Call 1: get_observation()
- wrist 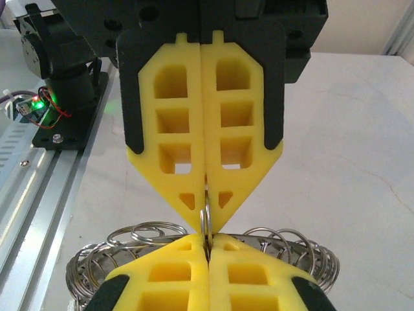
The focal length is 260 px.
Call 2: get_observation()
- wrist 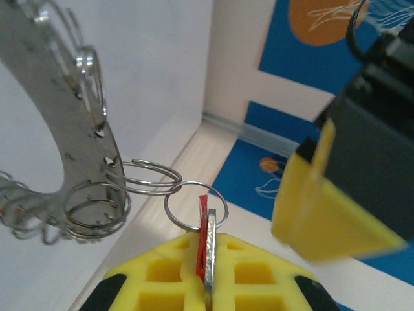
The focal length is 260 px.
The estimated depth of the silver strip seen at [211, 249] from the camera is 72mm.
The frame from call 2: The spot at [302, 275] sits 64mm from the camera.
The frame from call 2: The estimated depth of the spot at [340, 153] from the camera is 97mm.
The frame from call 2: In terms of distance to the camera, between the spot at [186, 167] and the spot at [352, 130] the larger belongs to the spot at [186, 167].
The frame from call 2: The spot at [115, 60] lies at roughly 351mm from the camera.
